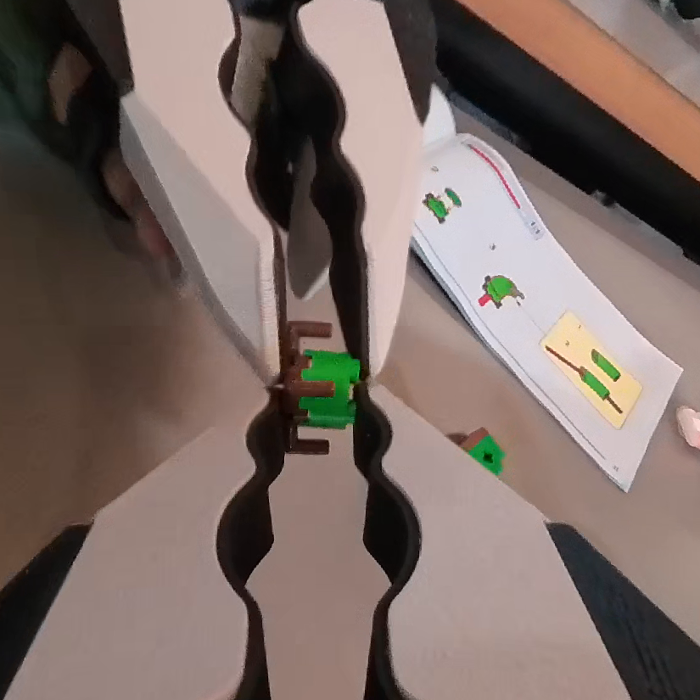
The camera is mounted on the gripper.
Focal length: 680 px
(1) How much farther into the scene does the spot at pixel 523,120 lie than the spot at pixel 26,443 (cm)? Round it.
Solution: 32 centimeters
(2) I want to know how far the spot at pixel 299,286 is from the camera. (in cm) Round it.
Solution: 20 centimeters
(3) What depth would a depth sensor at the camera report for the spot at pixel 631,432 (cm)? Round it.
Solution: 35 centimeters
